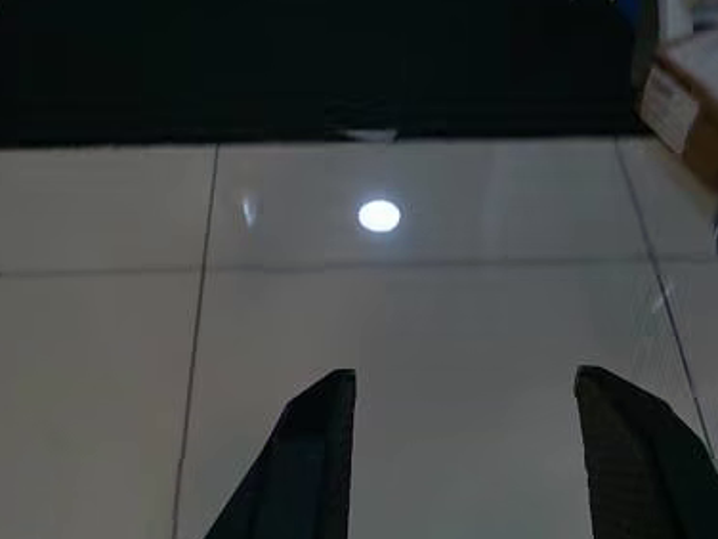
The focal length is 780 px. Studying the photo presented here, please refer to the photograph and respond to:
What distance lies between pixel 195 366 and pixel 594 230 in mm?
514

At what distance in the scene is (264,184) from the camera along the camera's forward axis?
103.0 centimetres

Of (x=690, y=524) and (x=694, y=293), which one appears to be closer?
(x=690, y=524)

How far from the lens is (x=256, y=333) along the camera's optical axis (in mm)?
895

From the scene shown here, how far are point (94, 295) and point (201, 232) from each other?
0.487 ft

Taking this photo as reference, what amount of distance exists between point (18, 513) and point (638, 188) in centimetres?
82.4

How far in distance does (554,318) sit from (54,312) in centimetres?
58.2

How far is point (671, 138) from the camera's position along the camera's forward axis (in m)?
1.030

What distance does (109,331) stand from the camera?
0.901 meters

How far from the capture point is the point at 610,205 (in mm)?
997

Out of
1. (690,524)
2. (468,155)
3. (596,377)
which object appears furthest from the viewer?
(468,155)

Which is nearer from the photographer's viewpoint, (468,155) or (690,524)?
(690,524)

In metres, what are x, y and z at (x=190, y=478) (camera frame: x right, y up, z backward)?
(-0.172, -0.214, -0.796)

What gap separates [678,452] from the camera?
83 millimetres

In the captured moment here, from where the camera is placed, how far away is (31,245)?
97.6 centimetres

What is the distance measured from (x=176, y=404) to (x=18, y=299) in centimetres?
24.7

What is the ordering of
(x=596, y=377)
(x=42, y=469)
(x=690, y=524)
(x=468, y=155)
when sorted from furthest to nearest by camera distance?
(x=468, y=155)
(x=42, y=469)
(x=596, y=377)
(x=690, y=524)

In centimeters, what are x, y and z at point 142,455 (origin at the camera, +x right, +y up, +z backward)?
(-22.5, -19.4, -81.3)

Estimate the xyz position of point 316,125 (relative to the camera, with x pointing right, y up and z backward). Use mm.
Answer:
(-58, 200, -1096)

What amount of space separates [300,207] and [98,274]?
0.853 ft

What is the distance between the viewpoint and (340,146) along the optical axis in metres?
1.069

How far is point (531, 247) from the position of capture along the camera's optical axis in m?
0.959

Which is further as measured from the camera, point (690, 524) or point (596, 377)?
point (596, 377)
